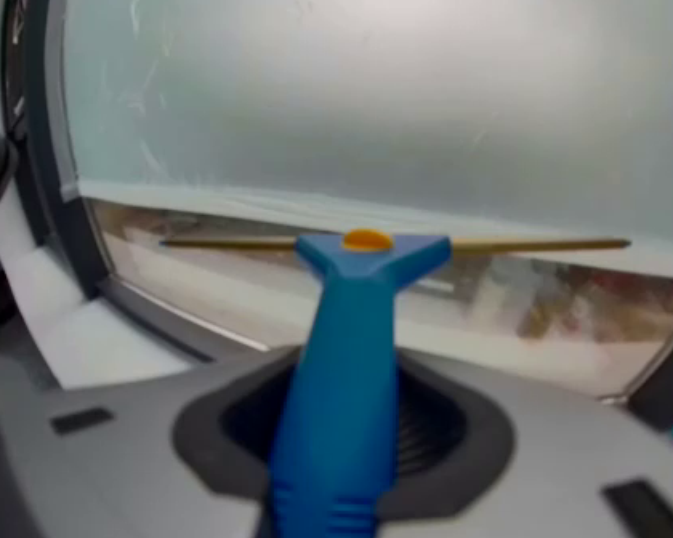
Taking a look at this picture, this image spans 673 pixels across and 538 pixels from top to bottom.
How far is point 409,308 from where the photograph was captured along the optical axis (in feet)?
2.31

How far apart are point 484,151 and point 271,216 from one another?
0.929ft

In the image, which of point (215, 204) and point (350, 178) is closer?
point (350, 178)

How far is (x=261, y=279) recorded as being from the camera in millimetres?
700

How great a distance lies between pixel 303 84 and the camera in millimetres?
222

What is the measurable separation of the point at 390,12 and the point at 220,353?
662 millimetres

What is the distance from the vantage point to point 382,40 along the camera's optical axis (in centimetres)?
17.5

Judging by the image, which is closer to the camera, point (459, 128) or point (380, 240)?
point (380, 240)

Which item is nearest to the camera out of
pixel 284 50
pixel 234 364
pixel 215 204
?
pixel 234 364

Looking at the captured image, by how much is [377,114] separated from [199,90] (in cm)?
26.0

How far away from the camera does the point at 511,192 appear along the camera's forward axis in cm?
22.0

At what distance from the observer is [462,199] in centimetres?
24.3

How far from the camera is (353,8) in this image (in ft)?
0.53

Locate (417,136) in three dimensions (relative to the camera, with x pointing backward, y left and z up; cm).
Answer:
(-22.1, -8.6, 13.8)

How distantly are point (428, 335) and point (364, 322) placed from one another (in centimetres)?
69.3

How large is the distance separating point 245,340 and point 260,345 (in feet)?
0.13

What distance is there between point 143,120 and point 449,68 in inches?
19.42

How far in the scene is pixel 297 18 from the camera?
179mm

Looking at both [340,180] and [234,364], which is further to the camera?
[340,180]

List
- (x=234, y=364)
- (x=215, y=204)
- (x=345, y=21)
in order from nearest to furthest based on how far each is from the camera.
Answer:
(x=234, y=364) → (x=345, y=21) → (x=215, y=204)

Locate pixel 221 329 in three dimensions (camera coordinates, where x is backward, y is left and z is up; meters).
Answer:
(-0.588, 0.290, -0.159)

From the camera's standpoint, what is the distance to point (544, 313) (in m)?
0.56

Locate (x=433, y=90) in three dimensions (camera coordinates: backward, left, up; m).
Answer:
(-0.189, -0.098, 0.176)
